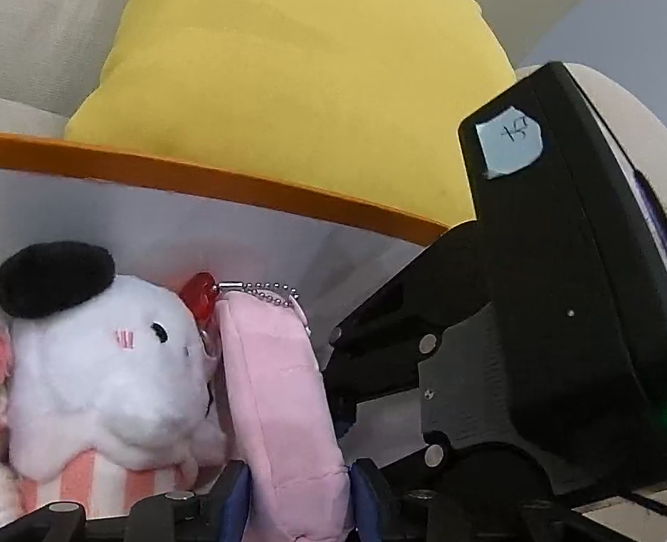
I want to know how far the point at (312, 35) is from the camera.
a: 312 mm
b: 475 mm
a
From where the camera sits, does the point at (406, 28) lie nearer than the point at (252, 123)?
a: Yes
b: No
b
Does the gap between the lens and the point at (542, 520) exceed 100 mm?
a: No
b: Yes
a
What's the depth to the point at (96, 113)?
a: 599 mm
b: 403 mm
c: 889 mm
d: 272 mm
d
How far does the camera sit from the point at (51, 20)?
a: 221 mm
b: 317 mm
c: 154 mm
b
